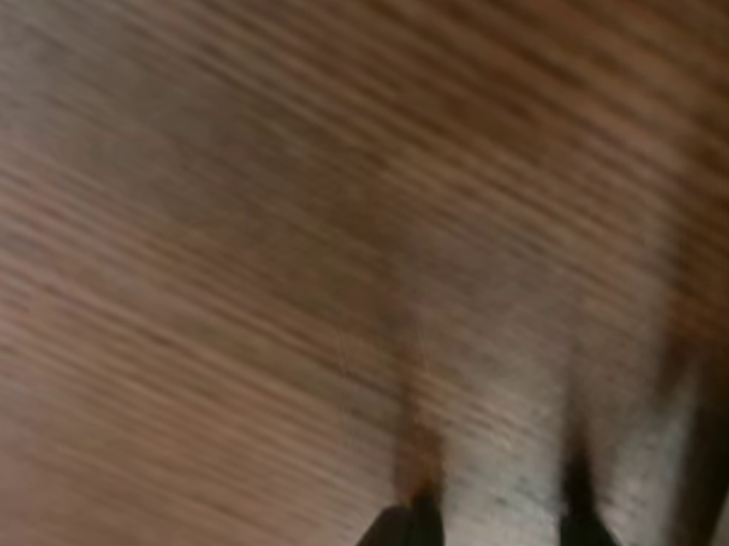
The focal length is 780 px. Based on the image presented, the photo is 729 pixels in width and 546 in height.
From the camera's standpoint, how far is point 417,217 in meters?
0.08

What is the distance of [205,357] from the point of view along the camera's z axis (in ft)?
0.30

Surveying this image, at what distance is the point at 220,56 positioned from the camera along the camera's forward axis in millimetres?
72

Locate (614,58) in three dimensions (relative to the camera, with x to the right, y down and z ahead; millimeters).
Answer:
(21, -18, 64)

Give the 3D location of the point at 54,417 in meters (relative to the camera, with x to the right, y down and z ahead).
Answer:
(-0.037, 0.017, 0.101)

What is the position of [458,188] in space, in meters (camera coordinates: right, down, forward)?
(0.009, -0.008, 0.073)

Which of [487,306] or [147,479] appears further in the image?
[147,479]

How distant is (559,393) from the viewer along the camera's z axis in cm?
8.3

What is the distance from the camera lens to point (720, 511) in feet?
0.28

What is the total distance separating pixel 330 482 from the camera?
9.8 centimetres

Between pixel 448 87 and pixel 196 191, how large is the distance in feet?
0.09

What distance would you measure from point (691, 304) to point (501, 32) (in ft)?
0.11

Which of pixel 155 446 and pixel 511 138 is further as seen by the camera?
pixel 155 446

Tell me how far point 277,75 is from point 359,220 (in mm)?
16

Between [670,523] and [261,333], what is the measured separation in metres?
0.05

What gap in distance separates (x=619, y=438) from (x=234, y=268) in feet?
0.15

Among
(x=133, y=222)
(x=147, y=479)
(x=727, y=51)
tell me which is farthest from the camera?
(x=147, y=479)

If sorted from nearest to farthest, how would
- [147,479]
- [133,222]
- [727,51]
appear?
[727,51], [133,222], [147,479]

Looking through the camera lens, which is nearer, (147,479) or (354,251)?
(354,251)

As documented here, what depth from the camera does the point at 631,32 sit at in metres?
0.06

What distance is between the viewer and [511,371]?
3.27 inches

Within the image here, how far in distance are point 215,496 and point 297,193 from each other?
4.6 centimetres

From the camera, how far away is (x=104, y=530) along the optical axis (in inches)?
4.38
